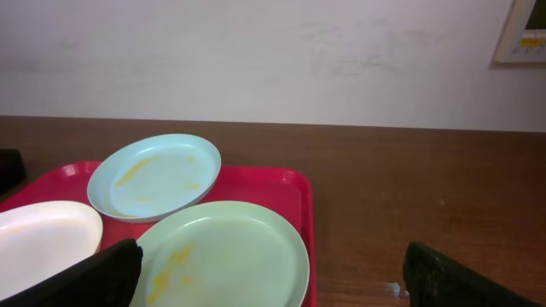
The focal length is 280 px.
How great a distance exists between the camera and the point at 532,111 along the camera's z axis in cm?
55.0

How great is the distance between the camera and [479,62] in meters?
0.521

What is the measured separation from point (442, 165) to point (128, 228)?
489 millimetres

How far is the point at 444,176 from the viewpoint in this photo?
0.437 m

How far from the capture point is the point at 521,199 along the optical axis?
1.263 feet

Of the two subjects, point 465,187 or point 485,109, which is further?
point 485,109

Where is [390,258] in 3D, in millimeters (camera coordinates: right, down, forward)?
(131, 116, 300)

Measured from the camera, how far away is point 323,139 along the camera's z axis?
0.560 m

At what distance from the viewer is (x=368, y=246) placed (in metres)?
0.316

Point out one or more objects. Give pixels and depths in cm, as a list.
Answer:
- cream plate [43,239]: 33.0 cm

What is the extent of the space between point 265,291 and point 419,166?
1.116 feet

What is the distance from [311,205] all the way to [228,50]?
38.0 centimetres

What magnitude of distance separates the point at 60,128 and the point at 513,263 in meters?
0.828

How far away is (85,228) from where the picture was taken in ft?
1.109

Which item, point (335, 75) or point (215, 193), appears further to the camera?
point (335, 75)

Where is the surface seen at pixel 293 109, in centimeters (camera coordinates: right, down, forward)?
(5.0, -9.5, 61.3)

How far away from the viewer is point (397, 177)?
1.432 ft

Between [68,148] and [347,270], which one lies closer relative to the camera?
[347,270]
